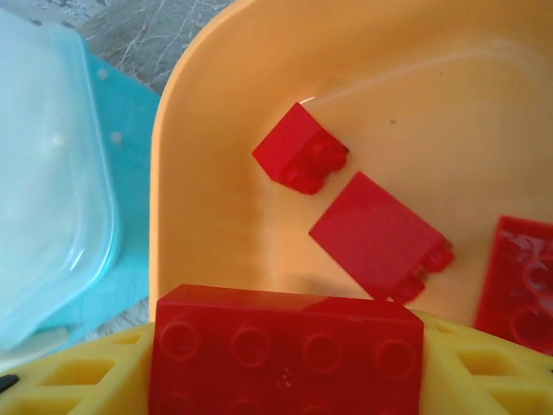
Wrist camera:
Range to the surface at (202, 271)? Looking through the camera, the surface at (202, 271) is about 0.138m away.
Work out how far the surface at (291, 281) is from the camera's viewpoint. From the look of it, the surface at (291, 281) is 0.164m from the camera.
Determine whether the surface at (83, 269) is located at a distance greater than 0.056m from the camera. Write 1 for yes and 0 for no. 1
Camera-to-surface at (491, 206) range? The distance from the camera to the surface at (491, 206) comes out to 0.128m.
